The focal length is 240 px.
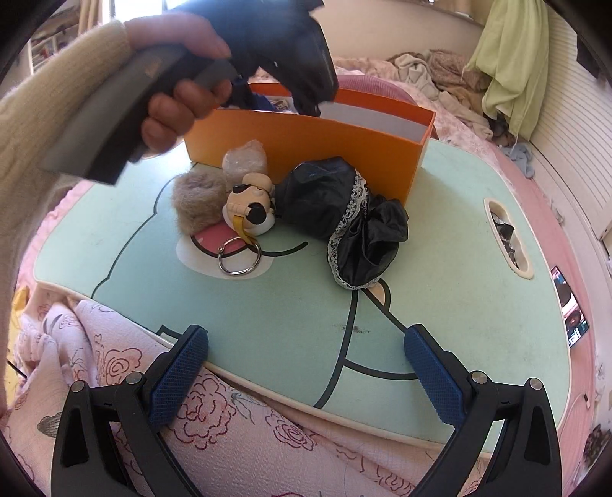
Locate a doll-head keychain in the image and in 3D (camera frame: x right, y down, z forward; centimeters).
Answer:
(252, 206), at (-3.3, -3.4, 14.1)

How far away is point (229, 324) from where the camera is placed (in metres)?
0.133

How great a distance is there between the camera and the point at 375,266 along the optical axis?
13.7cm

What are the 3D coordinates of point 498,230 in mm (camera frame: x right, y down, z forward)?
(207, -33, 192)

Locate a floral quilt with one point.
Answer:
(229, 439)

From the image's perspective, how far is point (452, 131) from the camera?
0.602 metres

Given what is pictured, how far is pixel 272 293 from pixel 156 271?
9.5 cm

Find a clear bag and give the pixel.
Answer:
[244,161]

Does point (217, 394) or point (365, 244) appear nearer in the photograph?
point (217, 394)

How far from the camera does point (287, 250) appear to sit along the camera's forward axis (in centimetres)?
16.7

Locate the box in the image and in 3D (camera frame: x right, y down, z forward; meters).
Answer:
[306, 149], at (0.000, -0.084, 0.165)

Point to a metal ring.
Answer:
[239,256]

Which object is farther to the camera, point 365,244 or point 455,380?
point 365,244

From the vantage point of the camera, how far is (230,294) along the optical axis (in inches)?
5.73

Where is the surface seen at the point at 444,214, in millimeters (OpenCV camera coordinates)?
(131, -44, 194)

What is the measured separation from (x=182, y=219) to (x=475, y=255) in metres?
0.240

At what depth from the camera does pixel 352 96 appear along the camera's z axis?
0.228m

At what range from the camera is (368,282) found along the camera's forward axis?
0.465 ft

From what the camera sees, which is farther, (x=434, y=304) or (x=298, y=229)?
(x=298, y=229)

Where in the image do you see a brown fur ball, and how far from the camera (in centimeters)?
(197, 206), 15.9 centimeters

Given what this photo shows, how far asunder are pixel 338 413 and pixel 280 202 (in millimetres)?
133

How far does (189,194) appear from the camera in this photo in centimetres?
16.0

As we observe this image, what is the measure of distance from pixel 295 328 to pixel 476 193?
25.7 cm
